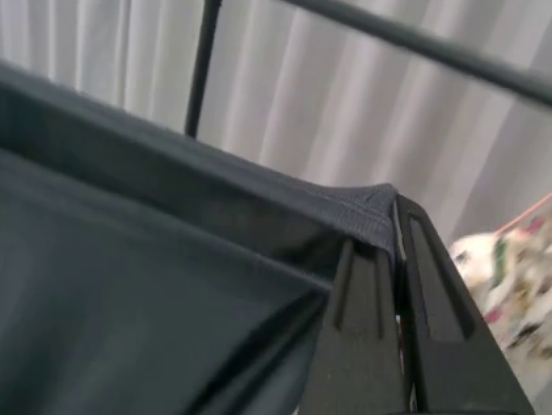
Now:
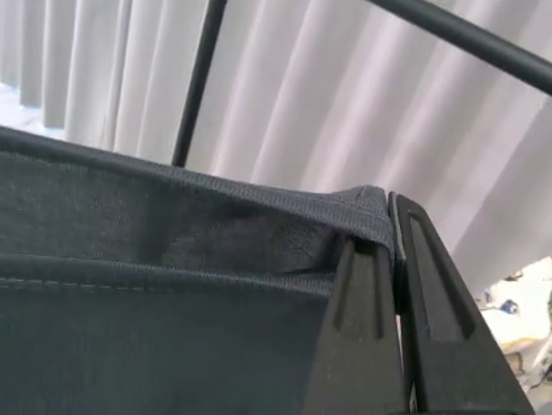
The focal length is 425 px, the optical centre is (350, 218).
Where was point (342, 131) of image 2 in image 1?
[332, 143]
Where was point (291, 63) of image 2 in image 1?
[280, 84]
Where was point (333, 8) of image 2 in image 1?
[315, 31]
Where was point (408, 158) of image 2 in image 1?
[395, 162]
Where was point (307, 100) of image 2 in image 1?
[297, 117]
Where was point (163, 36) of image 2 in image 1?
[159, 69]
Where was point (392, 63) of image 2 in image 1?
[373, 76]
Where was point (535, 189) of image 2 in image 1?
[514, 181]
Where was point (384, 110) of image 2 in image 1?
[370, 120]
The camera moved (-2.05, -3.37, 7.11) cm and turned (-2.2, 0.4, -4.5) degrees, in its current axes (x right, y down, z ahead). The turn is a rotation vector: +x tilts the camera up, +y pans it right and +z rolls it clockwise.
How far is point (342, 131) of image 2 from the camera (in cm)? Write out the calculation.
Match in image 1: (332, 143)
Lens distortion: small
Without the rotation = (332, 143) rotated by (2.2, -0.4, 4.5) degrees = (336, 125)
Parallax in x = 336 - 342 = -6 px, too small to triangulate
Estimated depth ≈ 122.9 cm
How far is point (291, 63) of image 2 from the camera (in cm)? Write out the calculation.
Match in image 1: (280, 84)
Lens distortion: small
Without the rotation = (280, 84) rotated by (2.2, -0.4, 4.5) degrees = (288, 60)
Parallax in x = 288 - 291 = -3 px, too small to triangulate
Estimated depth ≈ 125.7 cm
